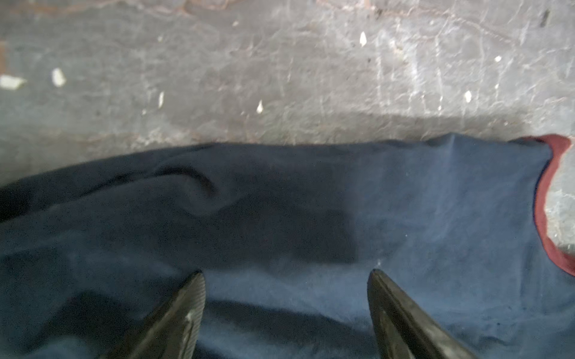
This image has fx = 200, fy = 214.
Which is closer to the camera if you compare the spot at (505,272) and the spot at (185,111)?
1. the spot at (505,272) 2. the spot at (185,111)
2
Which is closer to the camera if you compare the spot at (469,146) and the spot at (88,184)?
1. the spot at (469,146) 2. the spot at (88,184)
2
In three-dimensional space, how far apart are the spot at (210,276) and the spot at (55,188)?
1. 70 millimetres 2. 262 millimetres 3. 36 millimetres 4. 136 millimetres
1
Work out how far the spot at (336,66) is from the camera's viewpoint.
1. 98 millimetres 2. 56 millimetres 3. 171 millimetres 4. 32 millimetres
1
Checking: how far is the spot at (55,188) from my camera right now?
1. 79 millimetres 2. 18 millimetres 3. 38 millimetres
1
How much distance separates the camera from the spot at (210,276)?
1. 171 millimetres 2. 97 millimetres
2
